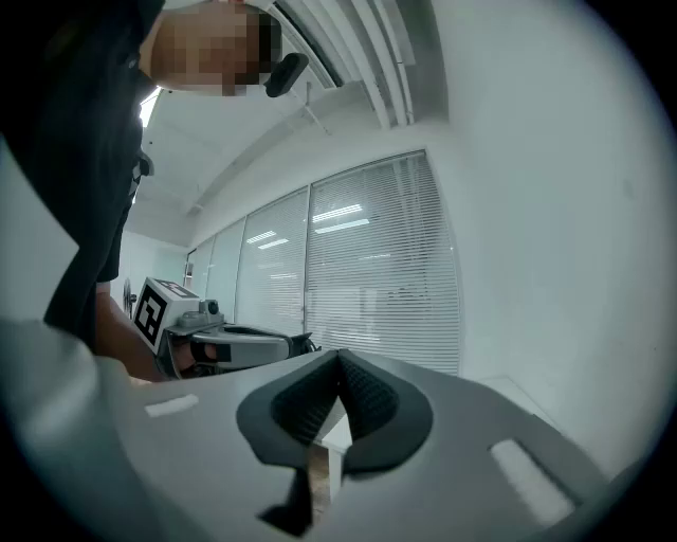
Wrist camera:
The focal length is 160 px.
Point (424, 223) or point (224, 263), which one's closer? Point (424, 223)
Which is closer to the camera if you compare point (398, 221) and point (260, 302)? Point (398, 221)
At what distance from the camera does point (324, 230) appear? 137 cm
distance camera point (366, 152) 129 cm
Depth estimate for point (401, 156), please. 113 cm
